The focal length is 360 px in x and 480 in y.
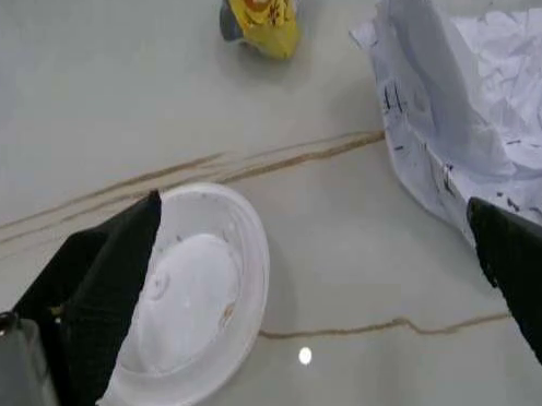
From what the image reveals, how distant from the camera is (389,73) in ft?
0.648

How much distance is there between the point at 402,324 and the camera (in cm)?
16.6

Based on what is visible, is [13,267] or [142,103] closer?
[13,267]

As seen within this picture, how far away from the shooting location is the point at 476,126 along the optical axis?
15.5 centimetres

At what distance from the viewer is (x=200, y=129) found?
0.257m

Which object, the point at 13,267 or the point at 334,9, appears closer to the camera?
the point at 13,267

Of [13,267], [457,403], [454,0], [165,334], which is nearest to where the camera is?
[457,403]

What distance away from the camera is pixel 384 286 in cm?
17.6

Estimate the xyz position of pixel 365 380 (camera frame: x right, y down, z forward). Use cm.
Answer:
(4.3, 6.0, 15.8)

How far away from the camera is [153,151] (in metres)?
0.255

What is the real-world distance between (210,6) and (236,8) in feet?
0.291

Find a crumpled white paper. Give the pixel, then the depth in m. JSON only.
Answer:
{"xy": [497, 120], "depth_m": 0.168}

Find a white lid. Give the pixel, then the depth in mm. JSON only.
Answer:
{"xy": [191, 311], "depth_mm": 182}

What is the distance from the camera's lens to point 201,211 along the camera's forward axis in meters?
0.206

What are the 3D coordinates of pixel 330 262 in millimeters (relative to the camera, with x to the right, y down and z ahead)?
(32, 24, 188)

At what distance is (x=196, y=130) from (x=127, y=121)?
0.062 m

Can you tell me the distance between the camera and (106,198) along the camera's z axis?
24.2cm

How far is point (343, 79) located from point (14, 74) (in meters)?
0.317

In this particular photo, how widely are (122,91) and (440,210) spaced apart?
253 millimetres
